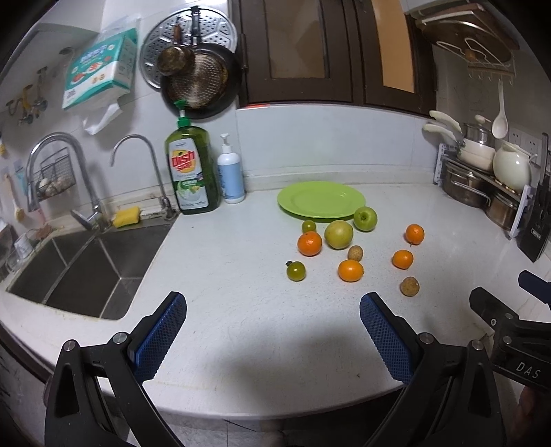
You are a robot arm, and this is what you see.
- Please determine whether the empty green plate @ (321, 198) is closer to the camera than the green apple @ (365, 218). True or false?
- false
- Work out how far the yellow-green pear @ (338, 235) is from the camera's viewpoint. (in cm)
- 33.8cm
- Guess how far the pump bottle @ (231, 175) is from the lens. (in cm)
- 50.9cm
